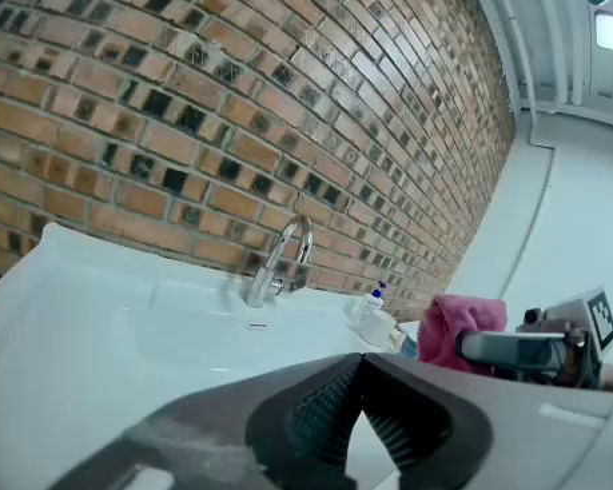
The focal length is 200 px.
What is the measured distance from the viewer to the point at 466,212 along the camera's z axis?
103.5cm

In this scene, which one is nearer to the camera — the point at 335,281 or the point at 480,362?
the point at 480,362

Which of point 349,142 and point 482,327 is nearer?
point 482,327

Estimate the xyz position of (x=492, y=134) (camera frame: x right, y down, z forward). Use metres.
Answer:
(1.166, -0.759, 0.869)

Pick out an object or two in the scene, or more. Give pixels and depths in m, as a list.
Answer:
- faucet [265, 282]: 0.504 m

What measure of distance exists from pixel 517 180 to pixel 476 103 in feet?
2.87

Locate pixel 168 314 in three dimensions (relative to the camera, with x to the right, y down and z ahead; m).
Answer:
(-0.266, 0.128, 0.354)

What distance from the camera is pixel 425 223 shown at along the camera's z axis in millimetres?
852

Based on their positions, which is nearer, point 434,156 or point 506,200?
point 434,156

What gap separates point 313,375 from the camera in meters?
0.08

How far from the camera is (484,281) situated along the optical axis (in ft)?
3.54

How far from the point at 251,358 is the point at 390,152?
0.71 m

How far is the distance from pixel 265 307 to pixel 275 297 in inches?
2.35

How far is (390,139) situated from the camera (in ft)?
1.93

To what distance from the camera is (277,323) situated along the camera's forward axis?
1.607ft

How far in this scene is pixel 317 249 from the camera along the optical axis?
2.095 feet

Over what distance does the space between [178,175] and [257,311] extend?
35.2 centimetres

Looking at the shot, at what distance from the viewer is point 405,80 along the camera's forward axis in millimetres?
515
